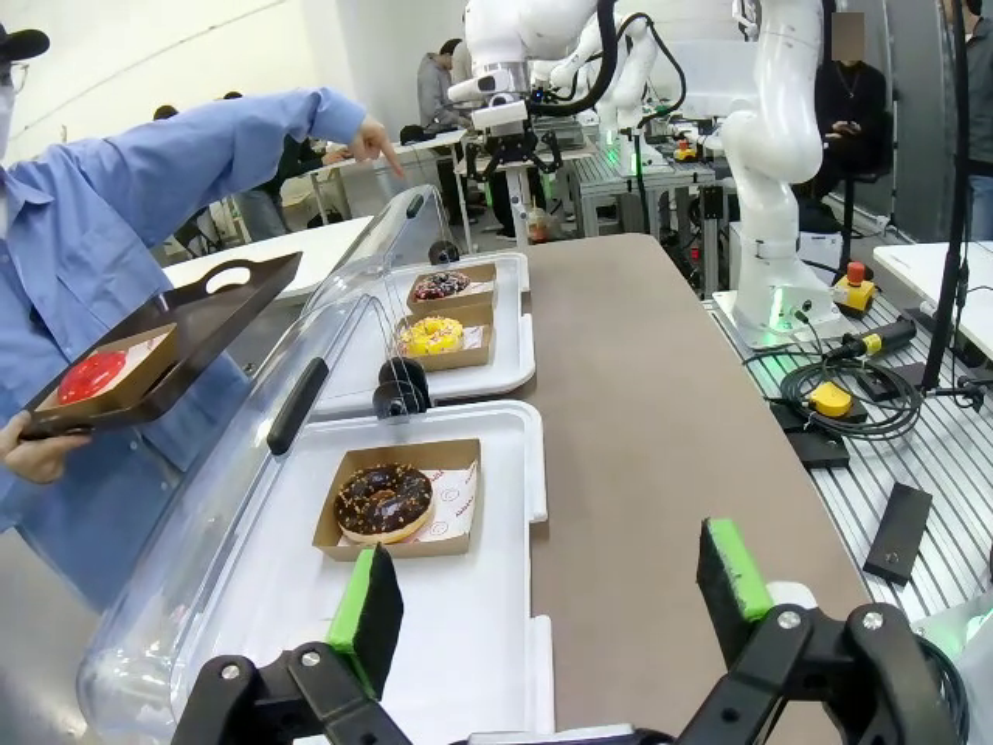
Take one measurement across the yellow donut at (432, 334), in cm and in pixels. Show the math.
True span ~ 8.7 cm
Opposite edges: (400, 339), (463, 332)
Apparent span = sqrt((463 - 400)**2 + (339 - 332)**2) = 63 px
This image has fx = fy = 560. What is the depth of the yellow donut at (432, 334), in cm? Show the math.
Distance = focal length * true span / apparent span = 560 * 8.7 / 63 = 77.3 cm
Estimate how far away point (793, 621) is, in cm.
8.6
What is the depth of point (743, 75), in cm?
206.3
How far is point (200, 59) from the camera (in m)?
3.423
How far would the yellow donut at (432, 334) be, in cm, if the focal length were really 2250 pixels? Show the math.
Distance = focal length * true span / apparent span = 2250 * 8.7 / 63 = 310.7 cm
